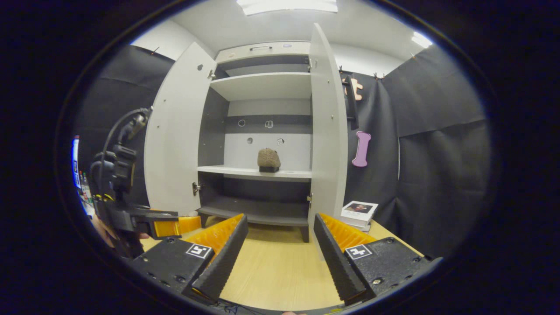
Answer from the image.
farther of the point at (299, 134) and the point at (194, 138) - The point at (299, 134)
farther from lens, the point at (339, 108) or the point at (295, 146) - The point at (295, 146)
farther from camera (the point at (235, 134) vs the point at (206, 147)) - The point at (235, 134)
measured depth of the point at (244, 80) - 52.6 cm
